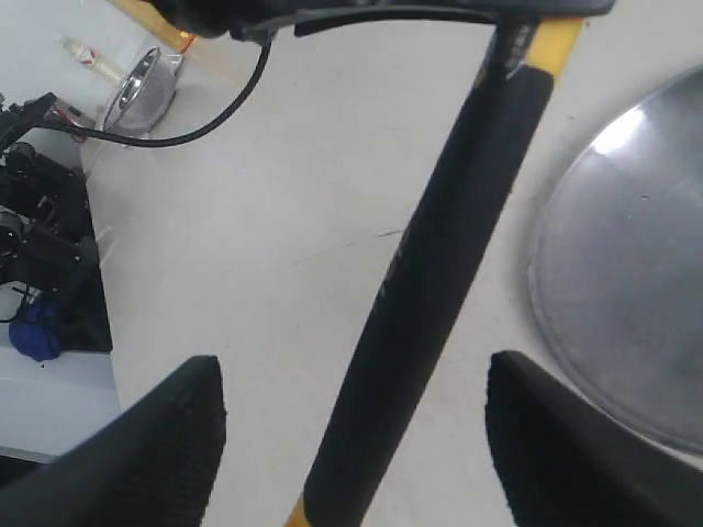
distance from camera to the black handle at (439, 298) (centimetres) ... 12.3
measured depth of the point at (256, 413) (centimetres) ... 43.7
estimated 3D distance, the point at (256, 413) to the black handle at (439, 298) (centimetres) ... 35.1
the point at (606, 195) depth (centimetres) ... 30.4
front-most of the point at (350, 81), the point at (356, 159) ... point at (356, 159)
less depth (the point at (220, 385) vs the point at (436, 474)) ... point at (220, 385)
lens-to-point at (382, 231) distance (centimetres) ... 43.3
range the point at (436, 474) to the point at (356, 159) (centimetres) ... 29.5
